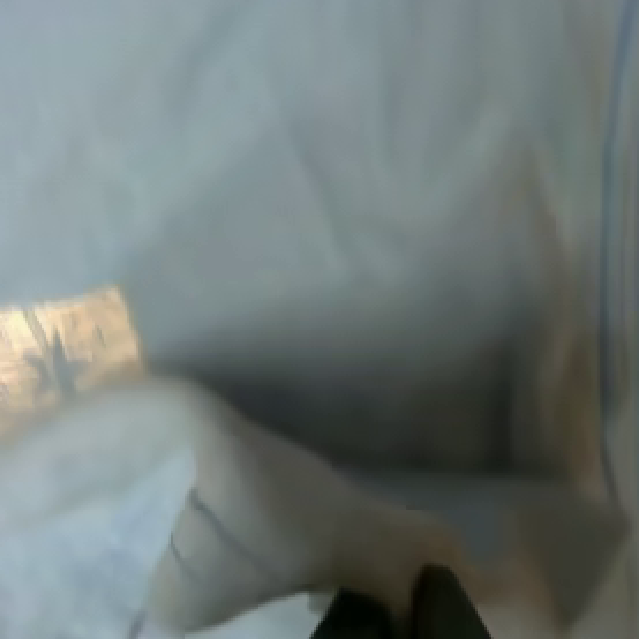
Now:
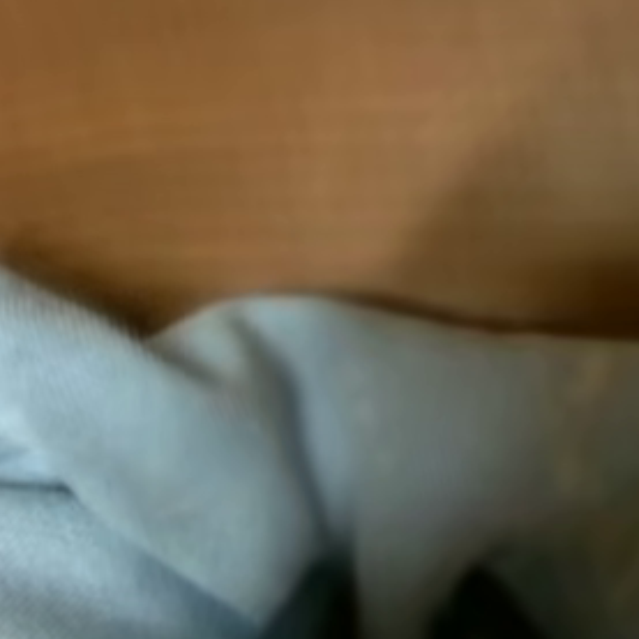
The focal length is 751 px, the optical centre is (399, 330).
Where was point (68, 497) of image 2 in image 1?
out of view
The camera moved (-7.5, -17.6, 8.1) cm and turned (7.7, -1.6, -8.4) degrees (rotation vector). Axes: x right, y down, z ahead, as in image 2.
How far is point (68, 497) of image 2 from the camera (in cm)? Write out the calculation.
Match in image 1: out of view, so can't triangulate
Estimated depth ≈ 10.7 cm
